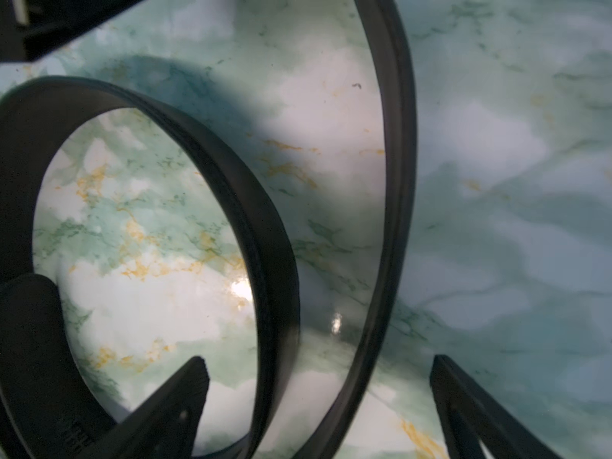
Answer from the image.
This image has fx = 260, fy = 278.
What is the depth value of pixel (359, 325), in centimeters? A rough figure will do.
Approx. 11 centimeters.
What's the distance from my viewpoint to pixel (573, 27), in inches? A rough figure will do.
Approx. 3 inches.
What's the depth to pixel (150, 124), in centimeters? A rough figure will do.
Approx. 14 centimeters.
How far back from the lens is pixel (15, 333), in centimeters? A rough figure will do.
Approx. 16 centimeters.
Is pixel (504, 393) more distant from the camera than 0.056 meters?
Yep.
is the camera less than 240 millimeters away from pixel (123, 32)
Yep.
